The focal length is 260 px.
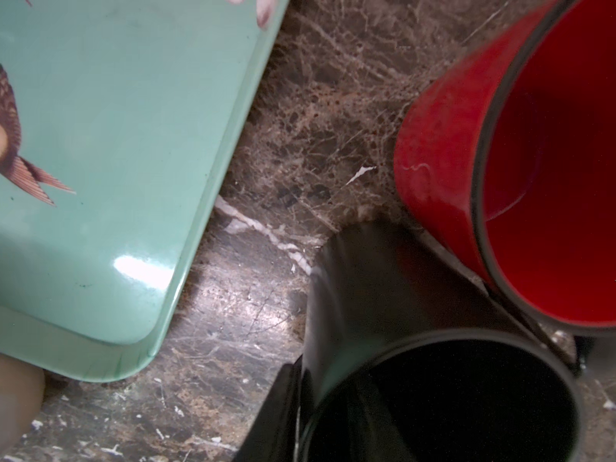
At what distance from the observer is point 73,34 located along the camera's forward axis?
0.126 meters

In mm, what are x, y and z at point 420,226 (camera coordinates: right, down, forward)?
(67, -3, 149)

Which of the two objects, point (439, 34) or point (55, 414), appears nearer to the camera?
point (439, 34)

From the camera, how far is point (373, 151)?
0.139 meters

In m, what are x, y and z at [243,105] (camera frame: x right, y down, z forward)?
(-0.029, -0.053, 0.118)

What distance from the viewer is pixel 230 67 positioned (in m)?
0.127

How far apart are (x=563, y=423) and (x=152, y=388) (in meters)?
0.225

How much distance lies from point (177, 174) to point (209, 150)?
22mm

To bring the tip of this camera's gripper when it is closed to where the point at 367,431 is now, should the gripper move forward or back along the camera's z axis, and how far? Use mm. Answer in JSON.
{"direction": "back", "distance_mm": 31}

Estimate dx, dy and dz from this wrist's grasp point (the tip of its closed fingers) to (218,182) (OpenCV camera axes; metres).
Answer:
(-0.047, -0.072, 0.033)

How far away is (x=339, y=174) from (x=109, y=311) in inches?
6.40

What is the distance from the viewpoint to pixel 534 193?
0.125m

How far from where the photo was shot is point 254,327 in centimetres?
17.3

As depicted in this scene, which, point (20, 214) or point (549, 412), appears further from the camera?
point (20, 214)

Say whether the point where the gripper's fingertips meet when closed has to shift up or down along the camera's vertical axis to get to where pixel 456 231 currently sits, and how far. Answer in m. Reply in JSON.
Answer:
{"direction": "up", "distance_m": 0.049}

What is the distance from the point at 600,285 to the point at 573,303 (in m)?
0.014

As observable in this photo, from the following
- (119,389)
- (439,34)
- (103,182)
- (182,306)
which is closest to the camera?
(439,34)

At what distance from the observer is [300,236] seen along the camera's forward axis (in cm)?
15.4

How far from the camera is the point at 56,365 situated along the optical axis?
16.4 centimetres

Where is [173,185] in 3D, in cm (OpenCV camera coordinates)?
(-7.2, -2.3, 14.5)

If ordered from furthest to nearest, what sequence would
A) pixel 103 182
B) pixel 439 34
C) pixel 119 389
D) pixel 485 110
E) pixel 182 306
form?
1. pixel 119 389
2. pixel 182 306
3. pixel 103 182
4. pixel 439 34
5. pixel 485 110

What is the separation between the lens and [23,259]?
0.528 feet

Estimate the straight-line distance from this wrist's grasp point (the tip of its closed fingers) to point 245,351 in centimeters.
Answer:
10.0

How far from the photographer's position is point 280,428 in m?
0.064

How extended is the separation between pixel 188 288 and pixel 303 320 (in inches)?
2.97

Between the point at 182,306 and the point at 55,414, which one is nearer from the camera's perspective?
the point at 182,306
